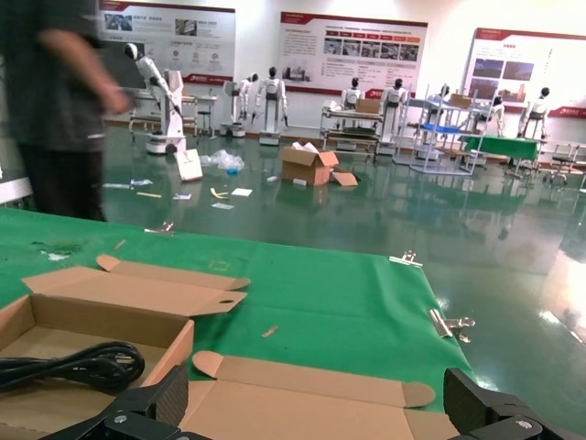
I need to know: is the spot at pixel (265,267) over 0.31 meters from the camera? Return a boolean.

true

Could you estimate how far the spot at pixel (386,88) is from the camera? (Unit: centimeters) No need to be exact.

598

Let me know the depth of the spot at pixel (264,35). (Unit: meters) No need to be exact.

5.99

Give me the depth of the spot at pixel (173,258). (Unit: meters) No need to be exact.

0.76

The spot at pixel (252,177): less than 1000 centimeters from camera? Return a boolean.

true

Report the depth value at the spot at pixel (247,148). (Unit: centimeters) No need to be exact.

623

